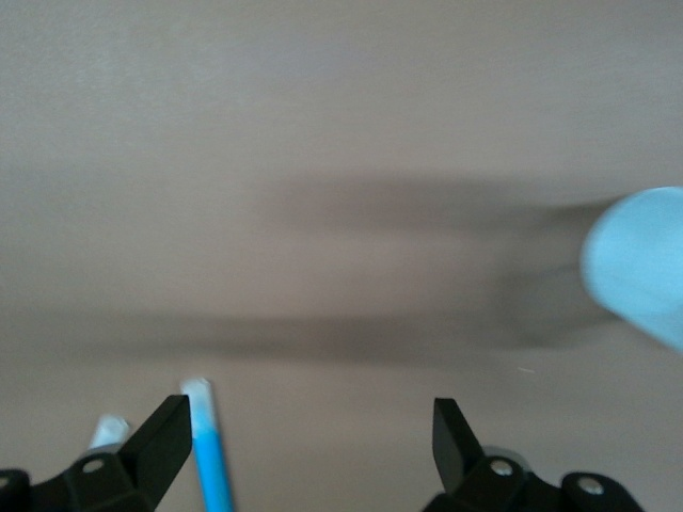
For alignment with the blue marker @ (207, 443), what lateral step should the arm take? 7.7 cm left
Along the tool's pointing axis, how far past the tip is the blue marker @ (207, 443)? 9.5 cm
